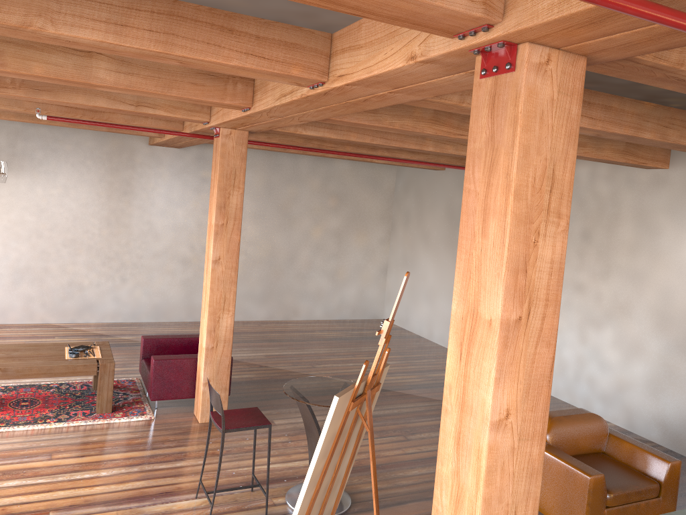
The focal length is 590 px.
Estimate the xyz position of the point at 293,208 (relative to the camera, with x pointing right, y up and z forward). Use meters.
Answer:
(-0.96, 0.41, 11.43)

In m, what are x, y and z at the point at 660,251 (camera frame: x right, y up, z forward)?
(3.66, -0.25, 6.85)

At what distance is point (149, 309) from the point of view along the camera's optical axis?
10.4 metres

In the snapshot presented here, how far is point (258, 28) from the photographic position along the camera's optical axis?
3144 mm

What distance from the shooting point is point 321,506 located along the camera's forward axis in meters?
3.19

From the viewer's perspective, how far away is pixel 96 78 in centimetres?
416

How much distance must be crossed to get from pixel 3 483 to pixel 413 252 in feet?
26.7

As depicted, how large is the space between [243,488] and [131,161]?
6.90 meters

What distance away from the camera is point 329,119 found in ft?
16.4

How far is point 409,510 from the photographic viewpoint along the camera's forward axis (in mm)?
4817

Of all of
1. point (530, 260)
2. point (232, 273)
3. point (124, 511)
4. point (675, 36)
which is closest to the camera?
point (675, 36)

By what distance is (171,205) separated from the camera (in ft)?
34.3

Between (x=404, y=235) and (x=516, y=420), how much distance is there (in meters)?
9.75

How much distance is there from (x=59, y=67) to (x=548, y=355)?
143 inches

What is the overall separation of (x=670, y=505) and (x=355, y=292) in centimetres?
776

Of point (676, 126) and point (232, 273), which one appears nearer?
point (676, 126)

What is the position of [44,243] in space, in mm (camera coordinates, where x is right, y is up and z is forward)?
(-4846, -222, 9637)

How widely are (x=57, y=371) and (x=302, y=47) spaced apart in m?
4.52

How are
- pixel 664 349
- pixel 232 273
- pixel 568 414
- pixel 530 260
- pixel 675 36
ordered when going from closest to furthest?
pixel 675 36, pixel 530 260, pixel 568 414, pixel 232 273, pixel 664 349

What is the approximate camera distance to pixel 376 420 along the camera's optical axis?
6736 millimetres

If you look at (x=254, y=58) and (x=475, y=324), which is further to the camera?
(x=254, y=58)

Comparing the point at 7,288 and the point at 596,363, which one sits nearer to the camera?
the point at 596,363

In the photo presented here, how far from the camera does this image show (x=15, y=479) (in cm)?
478
